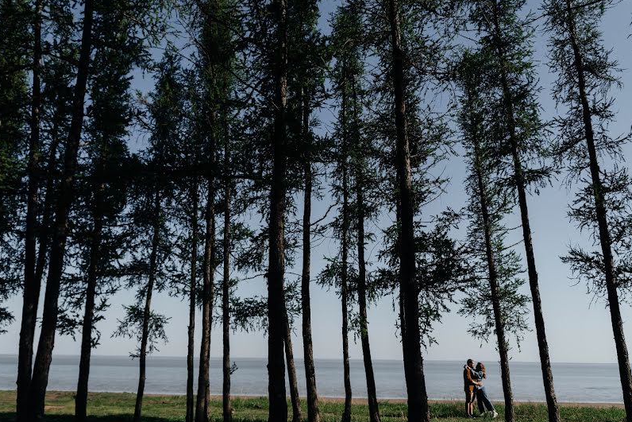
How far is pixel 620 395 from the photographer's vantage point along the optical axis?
5689 cm

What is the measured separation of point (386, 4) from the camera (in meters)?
11.2

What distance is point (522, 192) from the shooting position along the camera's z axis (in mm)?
14490

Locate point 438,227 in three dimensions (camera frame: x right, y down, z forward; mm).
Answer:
(3509, 477, 13093)

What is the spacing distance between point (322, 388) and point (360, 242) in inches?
1999

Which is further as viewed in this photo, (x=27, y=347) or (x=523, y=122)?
(x=523, y=122)

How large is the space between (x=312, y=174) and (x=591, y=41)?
12189 mm

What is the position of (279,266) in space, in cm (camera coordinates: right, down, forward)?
(-71, 109, 893)

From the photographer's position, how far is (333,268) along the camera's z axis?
15.3 m

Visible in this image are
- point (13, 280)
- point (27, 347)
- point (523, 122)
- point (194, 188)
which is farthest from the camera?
point (13, 280)

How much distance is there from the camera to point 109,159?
8570mm

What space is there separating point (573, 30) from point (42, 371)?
1826 cm

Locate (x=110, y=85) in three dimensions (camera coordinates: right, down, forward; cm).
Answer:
(-450, -275, 1001)

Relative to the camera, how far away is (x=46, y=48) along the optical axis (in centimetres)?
961

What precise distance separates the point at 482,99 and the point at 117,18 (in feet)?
30.2

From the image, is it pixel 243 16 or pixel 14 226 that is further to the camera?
pixel 14 226

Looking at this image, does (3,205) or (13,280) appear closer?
(3,205)

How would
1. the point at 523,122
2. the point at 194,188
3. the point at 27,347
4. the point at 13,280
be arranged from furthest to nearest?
the point at 13,280
the point at 523,122
the point at 27,347
the point at 194,188

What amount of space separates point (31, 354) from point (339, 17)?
524 inches

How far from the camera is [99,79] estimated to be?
994 centimetres

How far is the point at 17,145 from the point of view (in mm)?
14212

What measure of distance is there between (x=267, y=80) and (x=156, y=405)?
25.3m

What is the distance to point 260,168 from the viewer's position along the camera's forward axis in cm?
939
